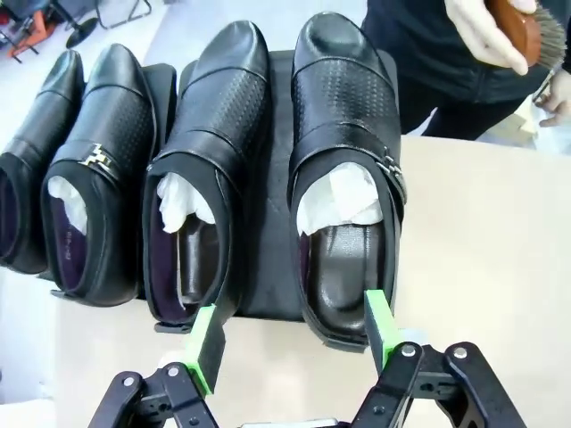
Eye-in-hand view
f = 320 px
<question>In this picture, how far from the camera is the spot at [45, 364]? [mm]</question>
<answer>1325</answer>
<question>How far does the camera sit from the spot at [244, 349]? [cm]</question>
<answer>34</answer>
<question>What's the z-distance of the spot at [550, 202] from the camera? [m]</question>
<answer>0.31</answer>
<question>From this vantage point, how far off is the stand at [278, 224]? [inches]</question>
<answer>11</answer>
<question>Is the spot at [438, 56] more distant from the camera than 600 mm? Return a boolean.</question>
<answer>false</answer>
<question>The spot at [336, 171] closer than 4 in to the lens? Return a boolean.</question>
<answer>false</answer>
